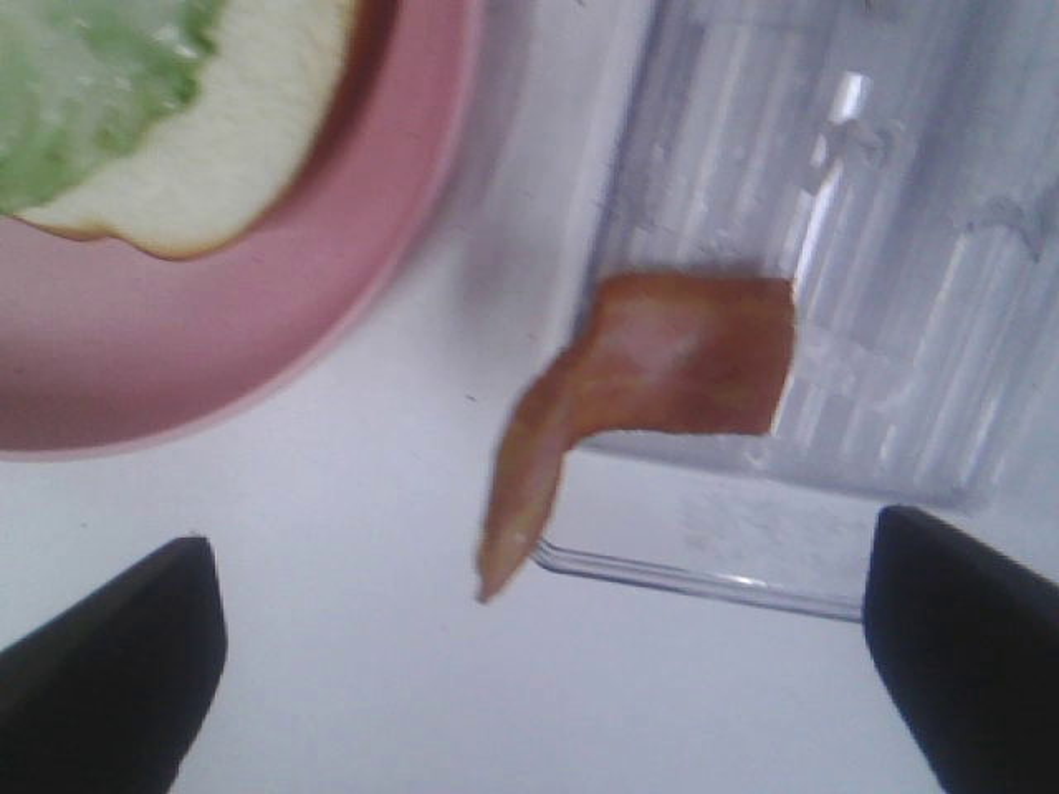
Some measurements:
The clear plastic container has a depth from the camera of 20 centimeters.
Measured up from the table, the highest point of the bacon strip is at 8 centimeters.
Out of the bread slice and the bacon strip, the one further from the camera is the bacon strip.
